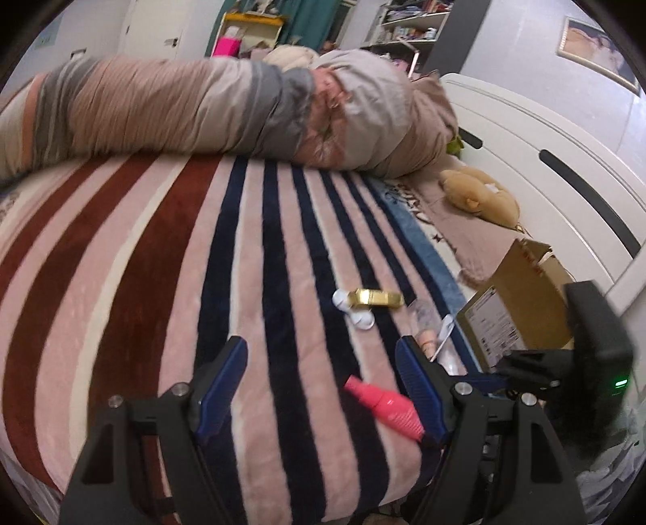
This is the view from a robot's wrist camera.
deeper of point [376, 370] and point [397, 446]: point [376, 370]
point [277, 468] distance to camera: 16 cm
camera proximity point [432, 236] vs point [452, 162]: point [432, 236]
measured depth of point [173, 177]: 38 cm
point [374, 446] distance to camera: 19 cm
